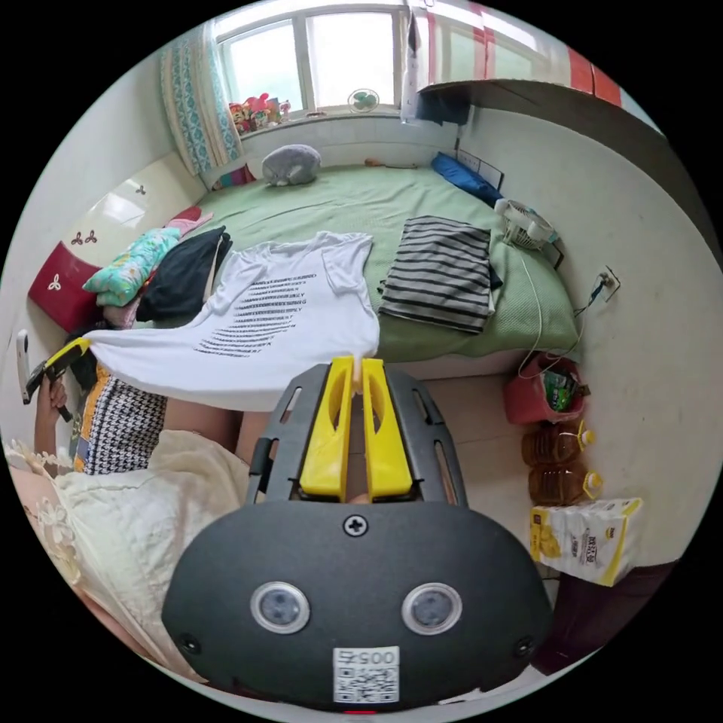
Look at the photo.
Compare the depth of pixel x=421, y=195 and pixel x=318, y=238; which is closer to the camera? Looking at pixel x=421, y=195 and pixel x=318, y=238, the camera sits closer to pixel x=318, y=238.
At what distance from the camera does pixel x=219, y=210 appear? In this image, the depth of pixel x=219, y=210 is roughly 93.0 centimetres.
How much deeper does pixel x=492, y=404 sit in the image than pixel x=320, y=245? Behind pixel x=320, y=245, at a greater camera distance, sits pixel x=492, y=404, by 24.1 centimetres.
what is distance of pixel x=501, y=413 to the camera From the viewpoint of this photo, pixel x=501, y=413 is 82.8 centimetres away.
